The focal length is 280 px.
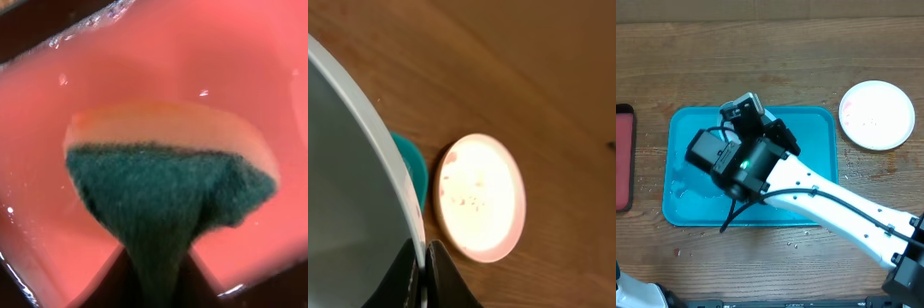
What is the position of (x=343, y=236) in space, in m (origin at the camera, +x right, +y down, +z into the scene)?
(-0.052, 0.036, 0.116)

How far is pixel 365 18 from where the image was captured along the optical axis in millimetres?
369

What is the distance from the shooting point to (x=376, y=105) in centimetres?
35.1

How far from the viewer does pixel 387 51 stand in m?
0.383

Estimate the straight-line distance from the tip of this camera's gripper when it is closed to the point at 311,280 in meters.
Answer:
0.071

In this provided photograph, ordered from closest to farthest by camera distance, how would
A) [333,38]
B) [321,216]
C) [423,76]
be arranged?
[321,216], [333,38], [423,76]

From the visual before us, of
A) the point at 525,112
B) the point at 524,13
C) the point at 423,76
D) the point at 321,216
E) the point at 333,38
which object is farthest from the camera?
the point at 525,112

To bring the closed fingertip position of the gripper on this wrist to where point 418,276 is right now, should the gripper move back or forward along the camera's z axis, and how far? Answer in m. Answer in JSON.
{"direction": "back", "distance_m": 0.020}

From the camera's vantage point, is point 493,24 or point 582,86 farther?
point 582,86

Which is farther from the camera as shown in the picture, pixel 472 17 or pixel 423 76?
pixel 472 17

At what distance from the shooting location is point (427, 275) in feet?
0.258

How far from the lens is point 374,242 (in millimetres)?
112

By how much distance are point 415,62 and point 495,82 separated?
0.604 feet

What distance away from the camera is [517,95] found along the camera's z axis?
59.0 cm

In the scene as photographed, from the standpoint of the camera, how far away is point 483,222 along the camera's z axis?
0.423 m

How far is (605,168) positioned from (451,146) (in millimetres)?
541

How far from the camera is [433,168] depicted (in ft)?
1.284

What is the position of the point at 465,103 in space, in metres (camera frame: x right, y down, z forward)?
(0.005, -0.084, 0.472)

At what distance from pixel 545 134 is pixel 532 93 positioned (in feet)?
0.306

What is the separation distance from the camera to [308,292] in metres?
0.126

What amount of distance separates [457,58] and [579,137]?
1.331 ft

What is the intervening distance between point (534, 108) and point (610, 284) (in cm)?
42.3

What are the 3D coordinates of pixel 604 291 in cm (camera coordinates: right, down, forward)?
(29.8, 29.2, 63.4)

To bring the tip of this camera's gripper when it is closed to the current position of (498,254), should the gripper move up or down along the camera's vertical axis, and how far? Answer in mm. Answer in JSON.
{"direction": "down", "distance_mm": 111}

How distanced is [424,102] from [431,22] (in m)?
0.154

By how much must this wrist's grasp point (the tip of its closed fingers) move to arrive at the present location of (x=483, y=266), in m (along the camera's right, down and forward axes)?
(0.043, 0.130, 0.319)

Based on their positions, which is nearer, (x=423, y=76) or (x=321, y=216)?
(x=321, y=216)
